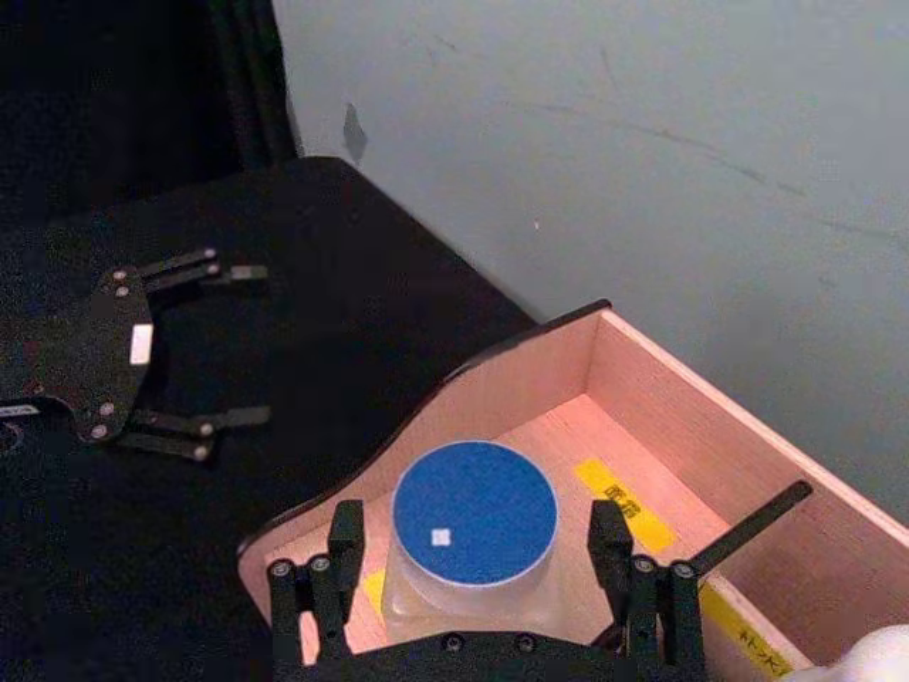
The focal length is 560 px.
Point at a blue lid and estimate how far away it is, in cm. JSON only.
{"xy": [475, 507], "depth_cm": 17.1}
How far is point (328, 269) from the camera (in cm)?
53.8
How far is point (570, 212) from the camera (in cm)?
39.2
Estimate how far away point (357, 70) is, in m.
0.595
